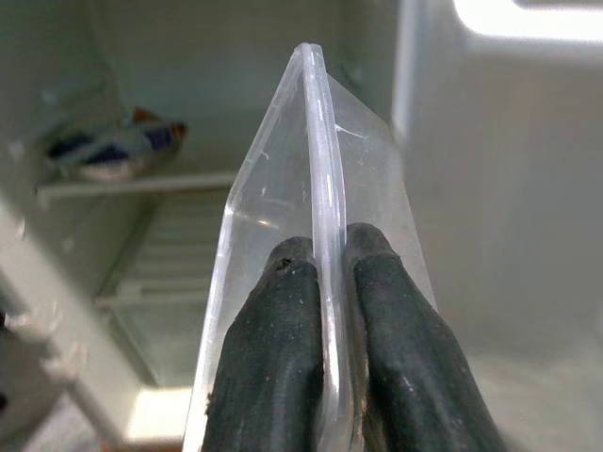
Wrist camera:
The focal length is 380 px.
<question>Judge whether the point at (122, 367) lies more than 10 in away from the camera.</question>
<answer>Yes.</answer>
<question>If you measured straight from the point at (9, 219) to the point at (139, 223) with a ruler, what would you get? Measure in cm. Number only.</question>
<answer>24.6</answer>
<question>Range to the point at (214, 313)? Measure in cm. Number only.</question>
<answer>18.7</answer>
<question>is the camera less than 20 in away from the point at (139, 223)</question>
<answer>No.</answer>
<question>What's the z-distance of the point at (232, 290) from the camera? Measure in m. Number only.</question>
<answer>0.190</answer>
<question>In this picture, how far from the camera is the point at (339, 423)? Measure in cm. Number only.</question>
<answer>6.5</answer>
